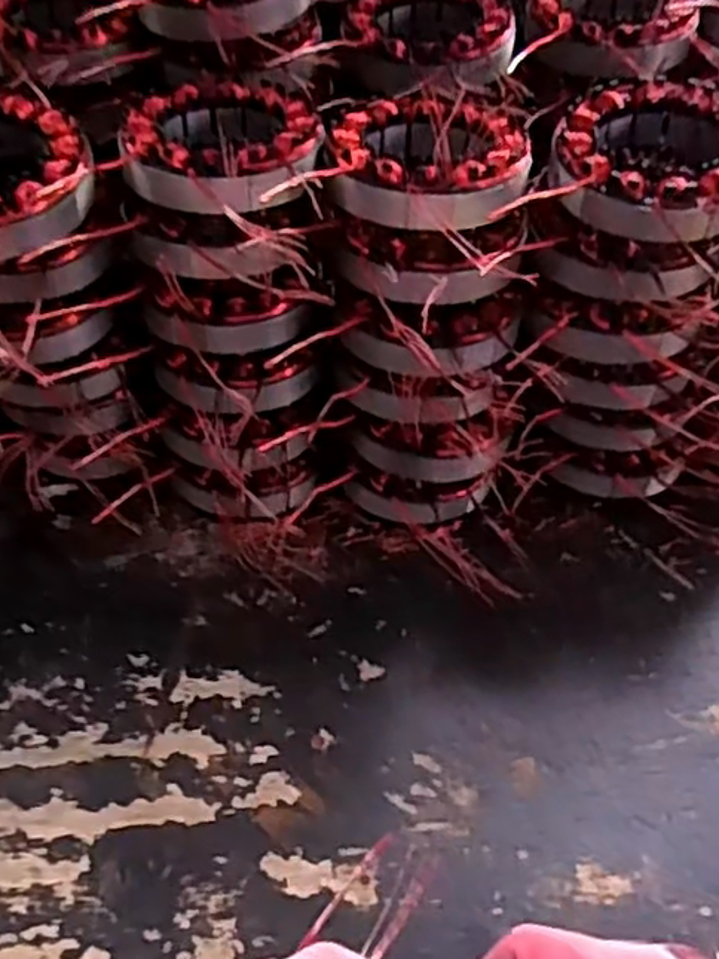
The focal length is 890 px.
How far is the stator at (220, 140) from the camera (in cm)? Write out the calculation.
Edges: (119, 149), (322, 140)
Real span ≈ 8.9 cm
Span in pixels = √((322 - 119)² + (149 - 140)²) = 203 px
Depth = focal length · real span / span in pixels = 890 · 8.9 / 203 = 39.0 cm
